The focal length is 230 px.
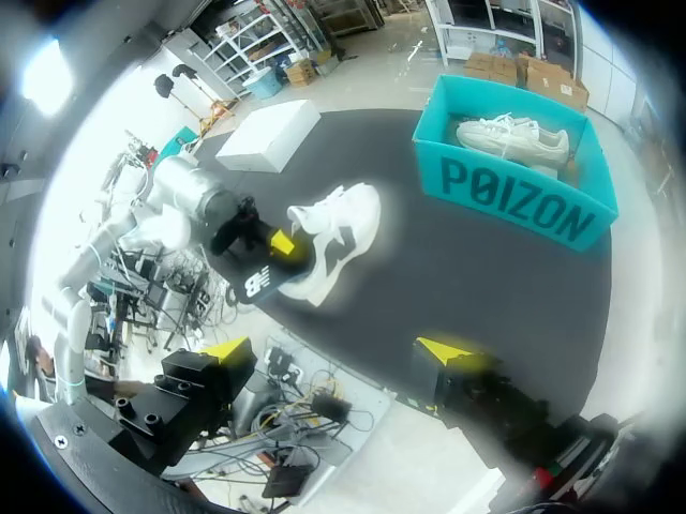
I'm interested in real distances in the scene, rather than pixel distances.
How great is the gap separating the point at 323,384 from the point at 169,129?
5.042m

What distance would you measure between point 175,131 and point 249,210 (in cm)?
489.0

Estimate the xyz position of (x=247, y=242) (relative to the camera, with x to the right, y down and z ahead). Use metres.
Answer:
(-0.174, -0.034, 0.420)

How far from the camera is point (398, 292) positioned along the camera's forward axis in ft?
1.353

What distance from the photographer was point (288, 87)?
2952 mm

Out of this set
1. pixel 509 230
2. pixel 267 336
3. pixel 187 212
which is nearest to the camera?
pixel 509 230

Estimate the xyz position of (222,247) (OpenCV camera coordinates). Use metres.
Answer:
(-0.206, -0.022, 0.374)

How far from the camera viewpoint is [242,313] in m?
1.568

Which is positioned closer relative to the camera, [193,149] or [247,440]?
[247,440]

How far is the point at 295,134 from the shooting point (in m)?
0.673

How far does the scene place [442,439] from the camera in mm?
772

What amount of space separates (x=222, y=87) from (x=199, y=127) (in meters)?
1.095

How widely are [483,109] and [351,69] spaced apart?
3.121 m

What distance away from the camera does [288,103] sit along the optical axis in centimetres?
69.4

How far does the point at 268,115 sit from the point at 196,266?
1.756 metres

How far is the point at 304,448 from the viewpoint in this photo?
28.51 inches

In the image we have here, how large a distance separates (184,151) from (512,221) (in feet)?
5.419

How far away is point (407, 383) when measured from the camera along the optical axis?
13.62 inches

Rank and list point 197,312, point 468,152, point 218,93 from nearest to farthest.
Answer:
point 468,152 → point 197,312 → point 218,93

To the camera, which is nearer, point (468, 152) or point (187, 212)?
point (468, 152)

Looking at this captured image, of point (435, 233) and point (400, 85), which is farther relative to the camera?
point (400, 85)

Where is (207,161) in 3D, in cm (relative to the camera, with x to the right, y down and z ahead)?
(-76.1, -58.5, 109.3)

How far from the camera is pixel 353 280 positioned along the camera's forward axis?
0.460 meters
